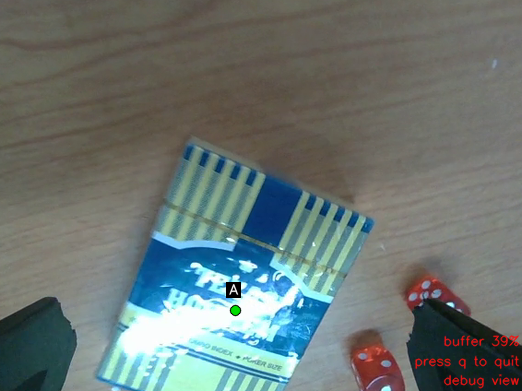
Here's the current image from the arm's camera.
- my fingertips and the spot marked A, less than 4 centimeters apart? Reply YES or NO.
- YES.
